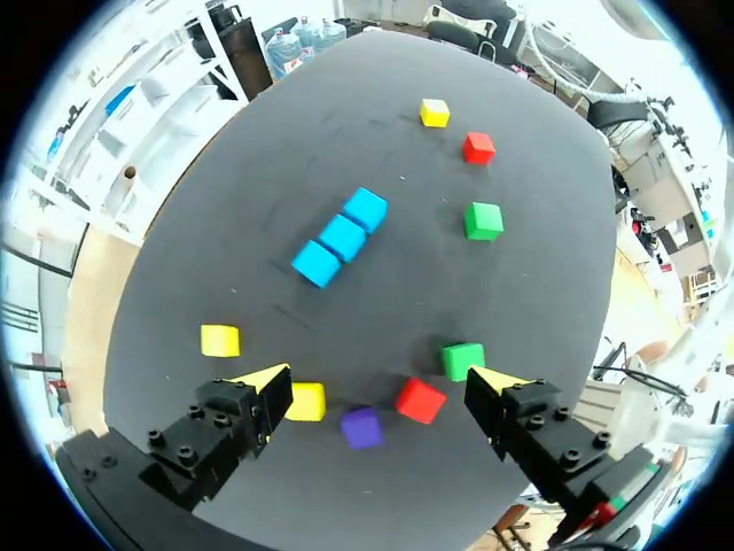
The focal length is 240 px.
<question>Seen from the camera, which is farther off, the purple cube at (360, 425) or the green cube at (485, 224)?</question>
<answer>the green cube</answer>
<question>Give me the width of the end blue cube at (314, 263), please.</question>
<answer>about 3.8cm</answer>
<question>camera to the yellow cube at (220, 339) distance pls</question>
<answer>about 19.8cm</answer>
